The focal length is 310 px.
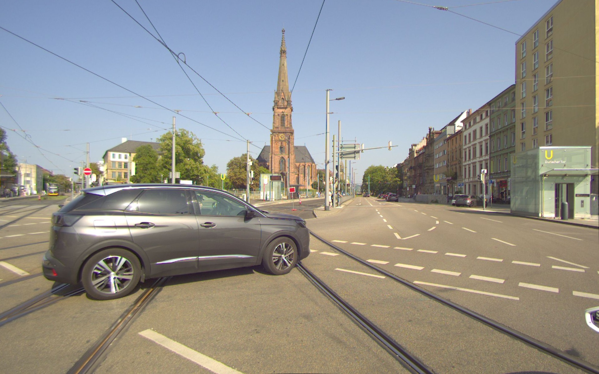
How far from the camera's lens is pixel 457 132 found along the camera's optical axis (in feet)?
230

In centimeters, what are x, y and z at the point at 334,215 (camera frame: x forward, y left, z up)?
(1512, -162, -126)

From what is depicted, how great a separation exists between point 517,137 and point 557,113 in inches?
357

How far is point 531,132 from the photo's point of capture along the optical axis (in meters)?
40.2

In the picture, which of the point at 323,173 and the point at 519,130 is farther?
the point at 519,130

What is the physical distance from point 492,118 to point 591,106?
22.8m

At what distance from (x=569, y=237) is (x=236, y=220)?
9.26 meters

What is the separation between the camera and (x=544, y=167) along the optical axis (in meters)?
18.7

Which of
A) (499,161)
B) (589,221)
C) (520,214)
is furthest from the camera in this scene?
(499,161)

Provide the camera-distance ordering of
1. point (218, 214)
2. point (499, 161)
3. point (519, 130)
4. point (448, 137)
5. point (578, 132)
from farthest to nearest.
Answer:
1. point (448, 137)
2. point (499, 161)
3. point (519, 130)
4. point (578, 132)
5. point (218, 214)

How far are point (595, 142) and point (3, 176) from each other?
258 ft

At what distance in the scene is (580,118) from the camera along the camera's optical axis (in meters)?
31.2

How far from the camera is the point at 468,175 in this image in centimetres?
6209

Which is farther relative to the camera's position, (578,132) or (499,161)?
(499,161)

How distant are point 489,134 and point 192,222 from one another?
2374 inches

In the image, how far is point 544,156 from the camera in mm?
19078

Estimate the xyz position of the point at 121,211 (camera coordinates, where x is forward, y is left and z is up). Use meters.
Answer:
(4.33, 2.54, -0.30)

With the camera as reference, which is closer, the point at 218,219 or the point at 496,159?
the point at 218,219

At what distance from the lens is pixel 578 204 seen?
18.8 m

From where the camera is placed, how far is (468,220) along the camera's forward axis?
12.8 metres

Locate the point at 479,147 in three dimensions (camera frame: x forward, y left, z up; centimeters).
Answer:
(5835, -3372, 762)

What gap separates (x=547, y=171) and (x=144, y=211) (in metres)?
22.9

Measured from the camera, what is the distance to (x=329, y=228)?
34.2 ft
